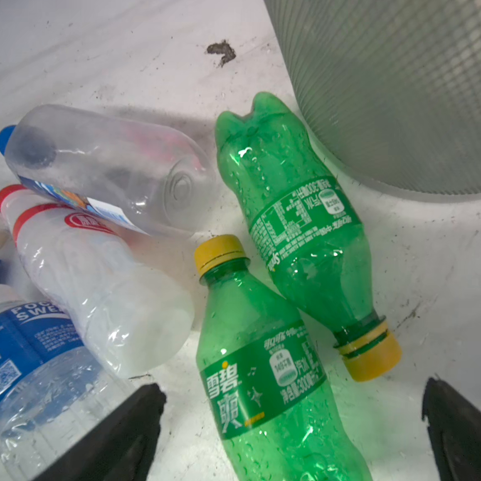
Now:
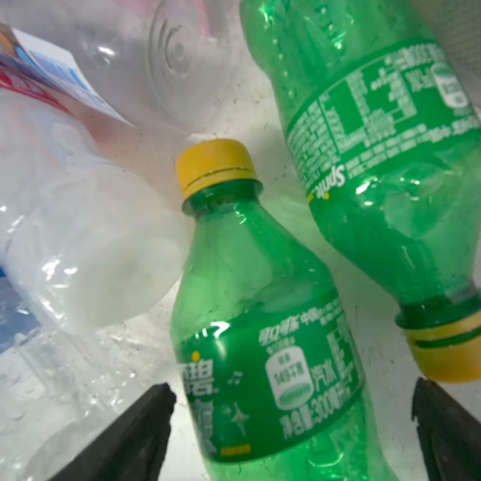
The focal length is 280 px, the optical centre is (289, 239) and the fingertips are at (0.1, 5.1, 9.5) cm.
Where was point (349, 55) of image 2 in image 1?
[274, 193]
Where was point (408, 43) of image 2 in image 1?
[304, 183]
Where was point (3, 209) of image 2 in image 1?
[84, 303]
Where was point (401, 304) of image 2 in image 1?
[333, 331]
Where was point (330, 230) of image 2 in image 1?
[281, 288]
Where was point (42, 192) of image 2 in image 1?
[106, 290]
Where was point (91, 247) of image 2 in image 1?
[136, 319]
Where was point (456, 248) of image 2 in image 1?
[356, 291]
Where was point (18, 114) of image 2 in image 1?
[88, 243]
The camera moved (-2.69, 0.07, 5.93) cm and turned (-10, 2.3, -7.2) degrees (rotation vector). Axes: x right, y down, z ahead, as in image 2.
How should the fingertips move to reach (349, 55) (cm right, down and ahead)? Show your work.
In image 1: (274, 193)
Lens distortion: small
Corrected for the turn = (274, 193) rotated by (10, -2.3, 7.2) degrees = (271, 138)
Shift in y = 138 - 55 = 83 px
Pixels from centre = 138 - 239 = -101 px
Depth = (focal length * move down - pixels from centre * move ahead) / shift = (280 * 0.07 - (-101) * 5.93) / 83 = (19.6 - (-598.93)) / 83 = 618.53 / 83 = 7.5 cm
Right of the camera: about 1.6 cm
Down from the camera: about -4.6 cm
Offset = (right, down, depth) - fingertips = (1.6, -4.6, 7.5) - (0.1, 5.1, 9.5) = (1.5, -9.7, -2.0) cm
Would the fingertips close on that exact spot? no
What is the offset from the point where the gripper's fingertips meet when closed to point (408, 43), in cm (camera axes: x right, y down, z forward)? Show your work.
In image 1: (304, 183)
Lens distortion: small
Corrected for the turn = (304, 183) rotated by (10, -2.3, 7.2) degrees = (304, 132)
Shift in x = 304 - 408 = -104 px
Pixels from centre = 304 - 289 = 15 px
Depth = (focal length * move right - pixels from centre * move ahead) / shift = (280 * (-2.69) - 15 * 5.93) / (-104) = (-753.2 - 88.95) / (-104) = -842.15 / (-104) = 8.1 cm
Right of the camera: about 3.4 cm
Down from the camera: about -5.3 cm
Offset = (right, down, depth) - fingertips = (3.4, -5.3, 8.1) - (0.1, 5.1, 9.5) = (3.3, -10.4, -1.4) cm
Would the fingertips close on that exact spot? no
